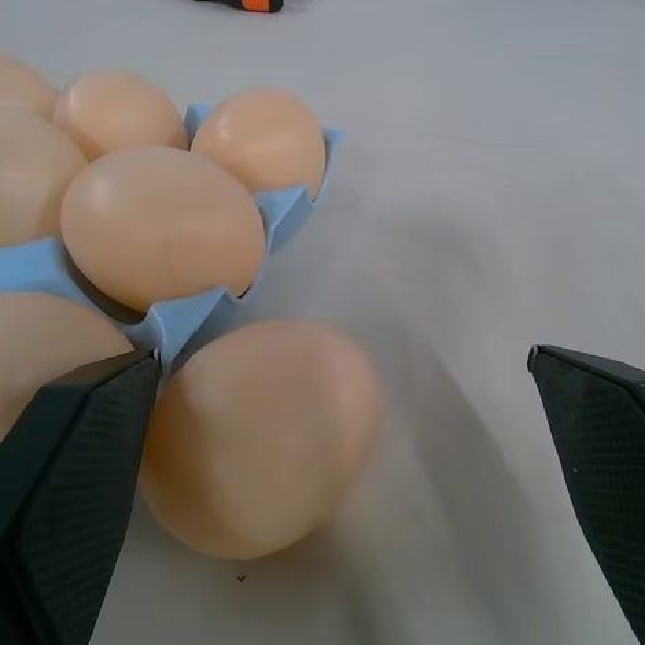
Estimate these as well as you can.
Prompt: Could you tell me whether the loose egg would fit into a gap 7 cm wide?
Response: Yep

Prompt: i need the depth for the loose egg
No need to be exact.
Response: 9 cm

